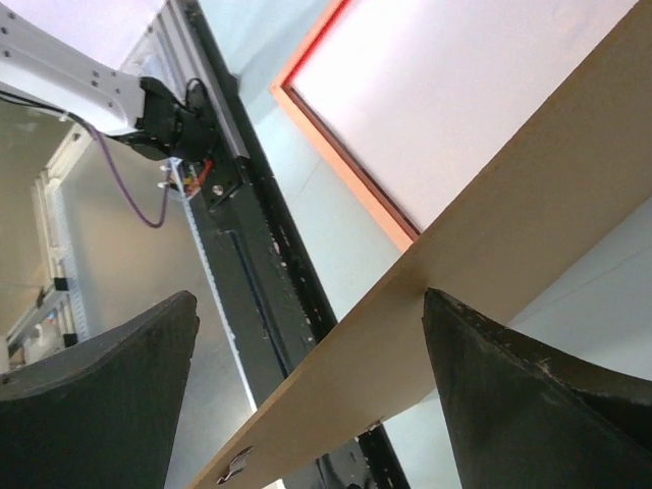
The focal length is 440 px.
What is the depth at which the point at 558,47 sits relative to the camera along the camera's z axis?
1.239 ft

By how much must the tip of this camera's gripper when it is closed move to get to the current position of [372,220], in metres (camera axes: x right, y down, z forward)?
(0.055, -0.043, 0.322)

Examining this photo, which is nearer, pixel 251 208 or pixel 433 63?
pixel 433 63

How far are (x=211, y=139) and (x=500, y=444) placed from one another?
1.944 ft

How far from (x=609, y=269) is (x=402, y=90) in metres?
0.256

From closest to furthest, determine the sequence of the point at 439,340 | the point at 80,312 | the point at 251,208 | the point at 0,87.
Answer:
the point at 439,340, the point at 0,87, the point at 251,208, the point at 80,312

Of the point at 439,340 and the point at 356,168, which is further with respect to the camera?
the point at 356,168

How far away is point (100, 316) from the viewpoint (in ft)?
2.552

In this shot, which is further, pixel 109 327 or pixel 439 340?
pixel 109 327

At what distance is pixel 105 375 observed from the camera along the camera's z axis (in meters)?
0.081

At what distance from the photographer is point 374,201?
0.454m

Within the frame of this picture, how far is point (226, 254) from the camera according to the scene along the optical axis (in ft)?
1.941

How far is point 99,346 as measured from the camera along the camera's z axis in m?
0.092

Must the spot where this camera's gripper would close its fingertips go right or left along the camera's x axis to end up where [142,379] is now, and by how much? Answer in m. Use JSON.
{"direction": "left", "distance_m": 0.036}

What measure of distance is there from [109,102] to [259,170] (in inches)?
7.70

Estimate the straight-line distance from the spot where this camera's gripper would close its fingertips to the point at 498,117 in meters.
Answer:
0.326

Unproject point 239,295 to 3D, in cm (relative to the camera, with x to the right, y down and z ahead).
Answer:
(-11.3, 6.7, 57.0)

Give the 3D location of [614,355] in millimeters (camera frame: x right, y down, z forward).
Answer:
(218, 84, 336)

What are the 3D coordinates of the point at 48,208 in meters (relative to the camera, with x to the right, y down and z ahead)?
(-0.623, -0.081, 0.954)

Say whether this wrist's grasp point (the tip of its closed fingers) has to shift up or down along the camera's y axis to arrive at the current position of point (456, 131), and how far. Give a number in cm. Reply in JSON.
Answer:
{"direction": "up", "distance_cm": 12.5}

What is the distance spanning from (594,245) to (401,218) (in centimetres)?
16.7

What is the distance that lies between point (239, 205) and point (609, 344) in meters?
0.434

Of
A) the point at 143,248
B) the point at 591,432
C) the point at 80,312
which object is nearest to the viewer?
the point at 591,432

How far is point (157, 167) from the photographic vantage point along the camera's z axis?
714 millimetres

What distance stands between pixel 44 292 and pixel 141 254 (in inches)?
12.54

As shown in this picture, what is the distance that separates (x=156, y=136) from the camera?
1.728 ft

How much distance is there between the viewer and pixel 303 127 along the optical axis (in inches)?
20.58
